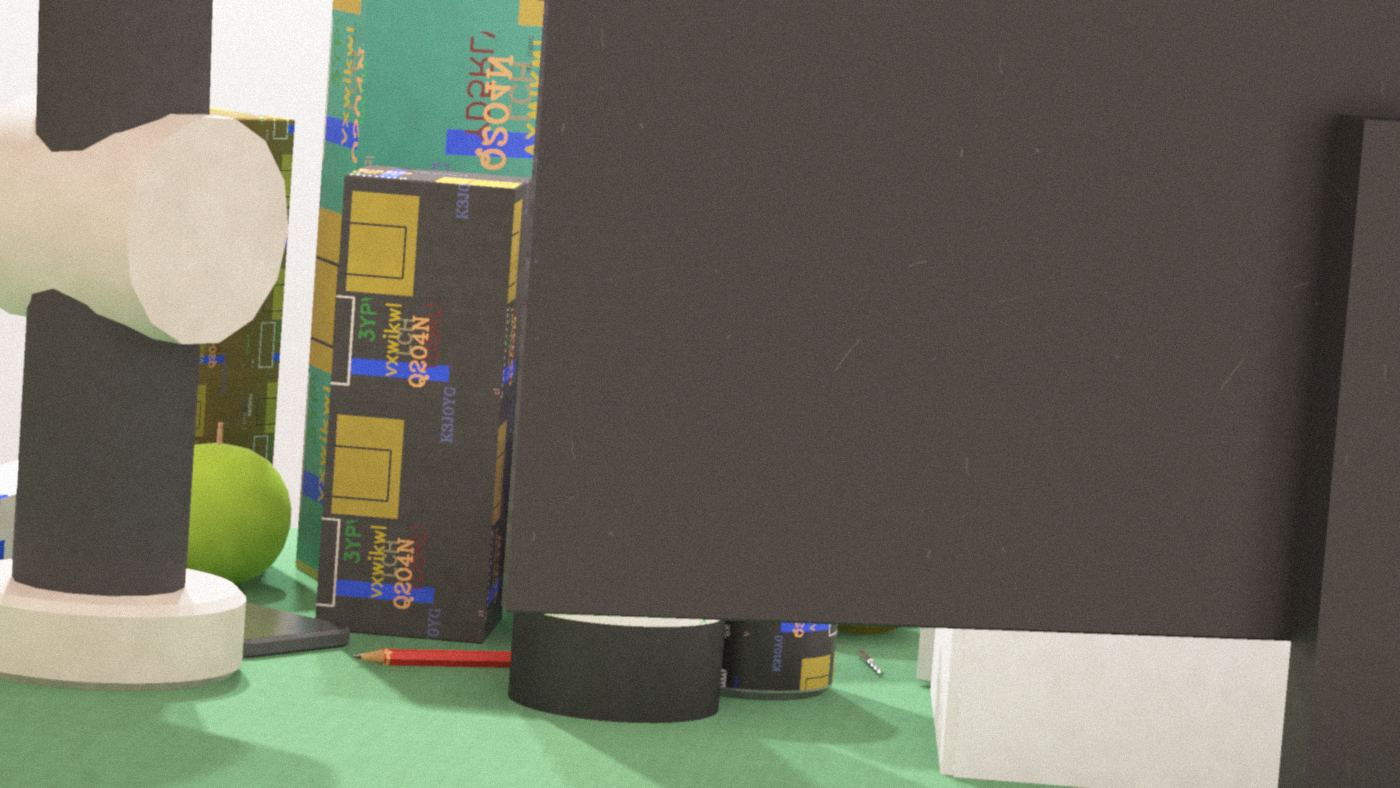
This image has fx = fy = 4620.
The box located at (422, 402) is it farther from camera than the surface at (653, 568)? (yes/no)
yes

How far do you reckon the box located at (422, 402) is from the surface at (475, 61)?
0.20 m

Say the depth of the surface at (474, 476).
2.03 m

